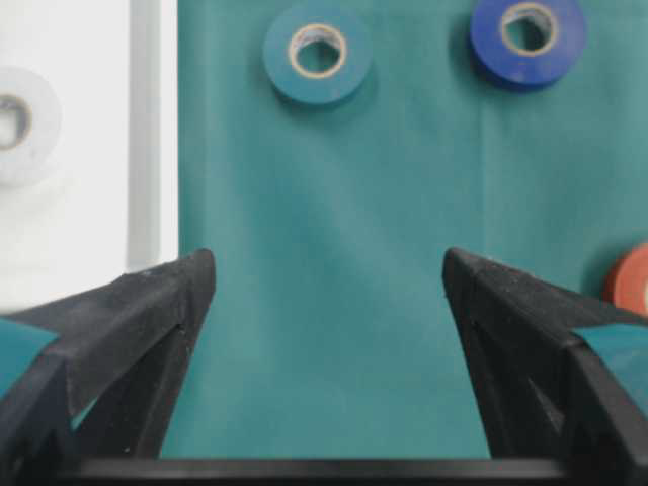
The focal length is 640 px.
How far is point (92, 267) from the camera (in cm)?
42.1
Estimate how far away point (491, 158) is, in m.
0.429
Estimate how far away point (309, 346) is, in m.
0.412
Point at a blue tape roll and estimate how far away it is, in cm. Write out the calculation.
Location: (309, 22)
Endpoints: (269, 30), (363, 77)
Span in pixels = √((363 - 269)² + (77 - 30)²) = 105 px
True span ≈ 7.1 cm
Distance = focal length × true span / span in pixels = 640 × 7.1 / 105 = 43.3 cm
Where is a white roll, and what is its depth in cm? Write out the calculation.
Location: (30, 106)
Endpoints: (30, 72), (30, 183)
Span in pixels = 183 - 72 = 111 px
True span ≈ 7.2 cm
Distance = focal length × true span / span in pixels = 640 × 7.2 / 111 = 41.5 cm
